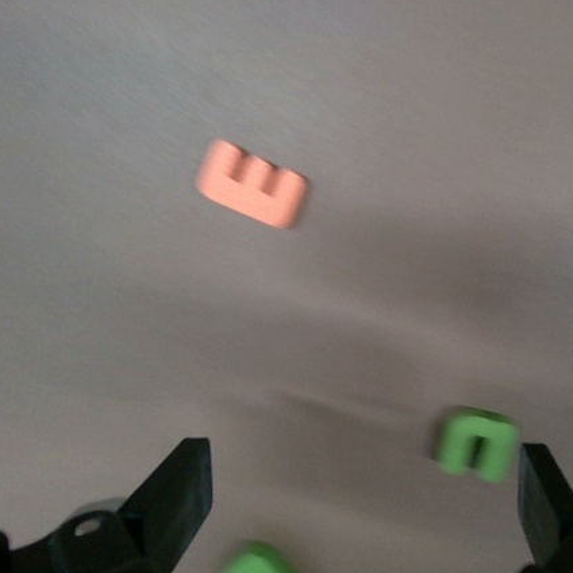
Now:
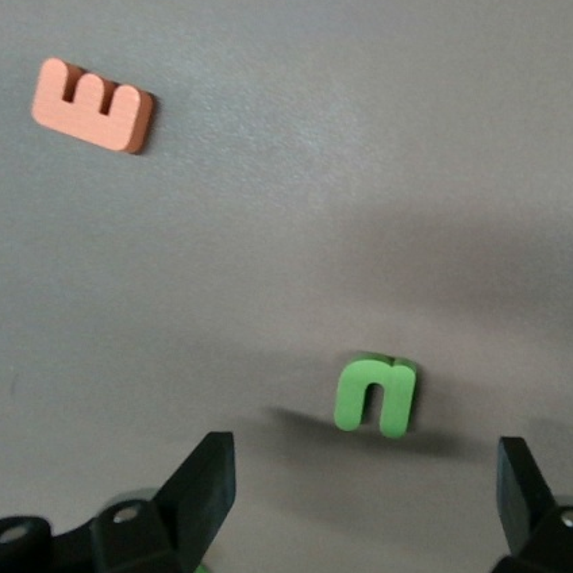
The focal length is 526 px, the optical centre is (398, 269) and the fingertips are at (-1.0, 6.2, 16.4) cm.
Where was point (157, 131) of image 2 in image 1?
[309, 210]
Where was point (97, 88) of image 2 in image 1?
[260, 169]
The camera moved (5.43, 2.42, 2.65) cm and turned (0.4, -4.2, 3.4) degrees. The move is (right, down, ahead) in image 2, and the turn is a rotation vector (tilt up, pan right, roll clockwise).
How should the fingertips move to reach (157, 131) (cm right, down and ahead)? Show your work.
In image 1: (309, 210)
Lens distortion: small
With the camera's turn undone = (309, 210) rotated by (-0.4, 4.2, -3.4) degrees = (345, 218)
Parallax in x = 345 - 157 = 188 px
Pixels from centre = 345 - 398 = -53 px
Depth = (focal length × move right - pixels from centre × move ahead) / parallax = (526 × 5.43 - (-53) × 2.65) / 188 = (2856.18 - (-140.45)) / 188 = 2996.63 / 188 = 15.9 cm
Right of the camera = (x - centre x) × depth / focal length = (157 - 398) × 15.9 / 526 = -7.3 cm
Down from the camera = (y - centre y) × depth / focal length = (131 - 269) × 15.9 / 526 = -4.2 cm
Offset = (right, down, depth) - fingertips = (-7.3, -4.2, 15.9) - (-1.0, 6.2, 16.4) = (-6.3, -10.4, -0.5) cm
Between the fingers? no
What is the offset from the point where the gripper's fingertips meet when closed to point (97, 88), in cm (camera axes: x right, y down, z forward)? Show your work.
In image 1: (260, 169)
Lens distortion: small
With the camera's turn undone = (260, 169) rotated by (-0.4, 4.2, -3.4) degrees = (295, 182)
Parallax in x = 295 - 97 = 198 px
Pixels from centre = 295 - 398 = -103 px
Depth = (focal length × move right - pixels from centre × move ahead) / parallax = (526 × 5.43 - (-103) × 2.65) / 198 = (2856.18 - (-272.95)) / 198 = 3129.13 / 198 = 15.8 cm
Right of the camera ≈ -9.2 cm
Down from the camera ≈ -5.5 cm
Offset = (right, down, depth) - fingertips = (-9.2, -5.5, 15.8) - (-1.0, 6.2, 16.4) = (-8.2, -11.7, -0.6) cm
Between the fingers? no
